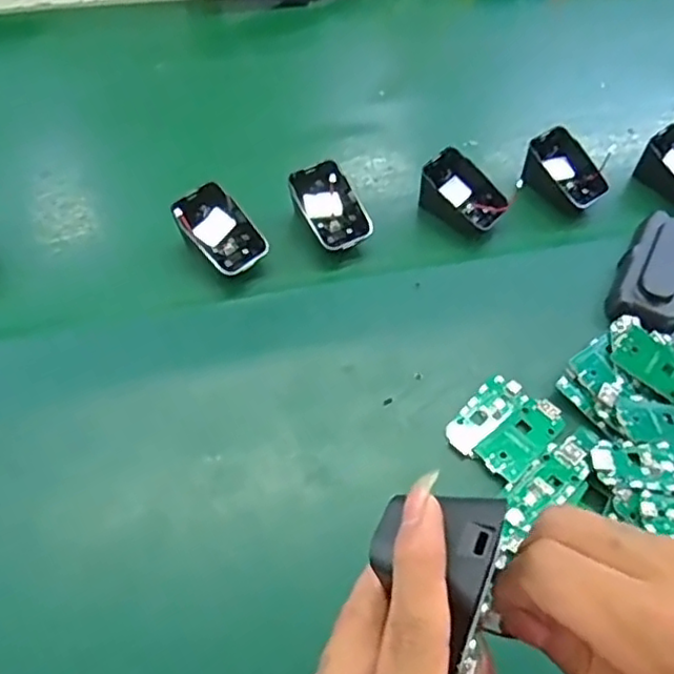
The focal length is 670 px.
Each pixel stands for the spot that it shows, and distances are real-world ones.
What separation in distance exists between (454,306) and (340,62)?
41.0 cm

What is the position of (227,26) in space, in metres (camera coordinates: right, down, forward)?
(-0.118, -0.335, 0.718)

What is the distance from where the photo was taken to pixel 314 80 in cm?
74.7

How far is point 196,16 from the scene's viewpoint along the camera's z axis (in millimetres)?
709

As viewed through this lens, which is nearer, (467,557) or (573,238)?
(467,557)

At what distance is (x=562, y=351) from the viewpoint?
18.08 inches

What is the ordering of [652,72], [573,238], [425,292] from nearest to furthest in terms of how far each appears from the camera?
[425,292] → [573,238] → [652,72]

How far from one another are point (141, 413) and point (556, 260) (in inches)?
12.97

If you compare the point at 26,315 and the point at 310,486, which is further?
the point at 26,315

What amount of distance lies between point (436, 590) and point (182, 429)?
0.851ft

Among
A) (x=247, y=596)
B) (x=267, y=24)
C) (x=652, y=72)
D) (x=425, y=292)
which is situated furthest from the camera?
(x=652, y=72)

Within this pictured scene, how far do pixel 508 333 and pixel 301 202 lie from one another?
182mm

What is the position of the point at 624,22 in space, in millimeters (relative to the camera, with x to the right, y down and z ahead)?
(359, -393, 823)

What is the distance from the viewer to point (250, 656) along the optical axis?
1.180 ft

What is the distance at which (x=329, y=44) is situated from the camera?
0.748 metres

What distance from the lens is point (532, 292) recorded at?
0.496 meters

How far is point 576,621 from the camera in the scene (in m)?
0.201

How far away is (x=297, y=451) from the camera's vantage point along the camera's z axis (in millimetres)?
415

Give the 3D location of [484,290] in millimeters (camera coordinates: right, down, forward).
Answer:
(109, -34, 490)

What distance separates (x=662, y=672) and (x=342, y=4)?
0.735 meters

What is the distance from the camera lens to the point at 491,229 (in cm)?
52.4

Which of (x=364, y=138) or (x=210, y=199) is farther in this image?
(x=364, y=138)

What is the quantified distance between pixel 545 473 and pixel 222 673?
217mm
